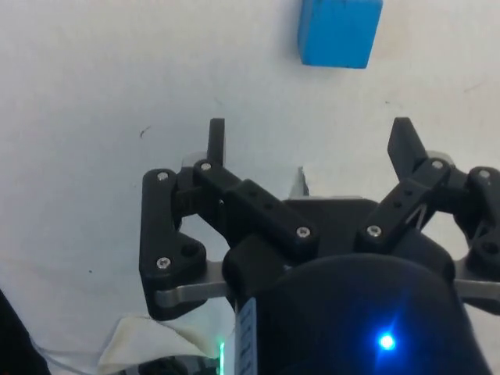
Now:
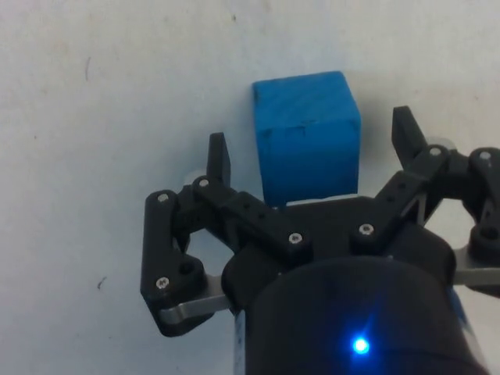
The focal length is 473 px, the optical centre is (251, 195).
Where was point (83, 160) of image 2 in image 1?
[167, 15]
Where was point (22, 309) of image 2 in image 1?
[71, 144]
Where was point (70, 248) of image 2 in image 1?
[131, 92]
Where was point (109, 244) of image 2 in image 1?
[162, 95]
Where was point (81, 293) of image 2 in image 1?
[125, 137]
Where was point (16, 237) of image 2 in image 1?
[92, 73]
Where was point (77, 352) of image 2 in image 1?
[102, 197]
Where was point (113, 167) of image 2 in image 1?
[187, 26]
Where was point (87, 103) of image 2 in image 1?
out of view
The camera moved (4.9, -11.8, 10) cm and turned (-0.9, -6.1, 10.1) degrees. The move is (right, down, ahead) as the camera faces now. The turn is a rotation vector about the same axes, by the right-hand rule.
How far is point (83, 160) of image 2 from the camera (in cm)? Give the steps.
In image 1: (167, 15)
Lens distortion: small
Corrected for the turn = (167, 15) rotated by (0.9, 6.1, -10.1) degrees = (187, 23)
Disparity in y = 23 - 160 = -137 px
Pixels from centre = 23 - 195 = -172 px
Depth = (focal length × move down - pixels from centre × move ahead) / disparity = (473 × (-11.8) - (-172) × 10) / (-137) = (-5581.4 - (-1720)) / (-137) = -3861.4 / (-137) = 28.2 cm
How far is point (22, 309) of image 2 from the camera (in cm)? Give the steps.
In image 1: (71, 144)
Lens distortion: small
Corrected for the turn = (71, 144) rotated by (0.9, 6.1, -10.1) degrees = (120, 165)
Disparity in y = 165 - 309 = -144 px
Pixels from centre = 165 - 195 = -30 px
Depth = (focal length × move down - pixels from centre × move ahead) / disparity = (473 × (-11.8) - (-30) × 10) / (-144) = (-5581.4 - (-300)) / (-144) = -5281.4 / (-144) = 36.7 cm
